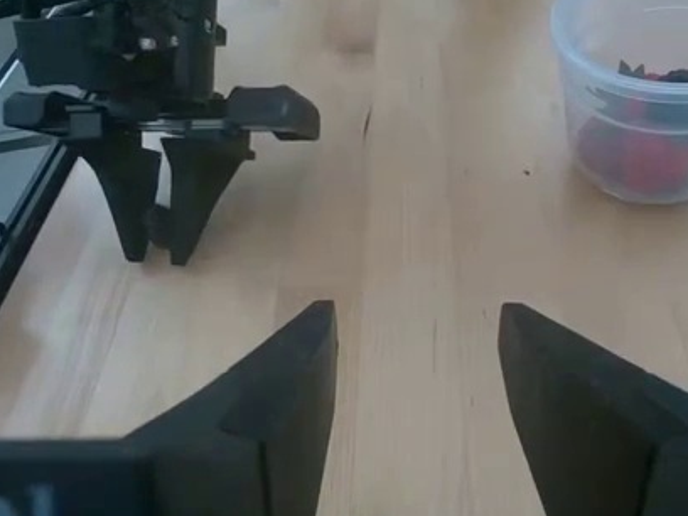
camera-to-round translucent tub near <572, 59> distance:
22.4 cm
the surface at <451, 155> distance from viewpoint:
32.3 cm
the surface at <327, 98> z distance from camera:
39.2 cm
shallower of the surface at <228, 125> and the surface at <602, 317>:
the surface at <602, 317>
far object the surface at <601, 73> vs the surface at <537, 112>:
the surface at <537, 112>
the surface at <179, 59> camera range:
28.7 cm
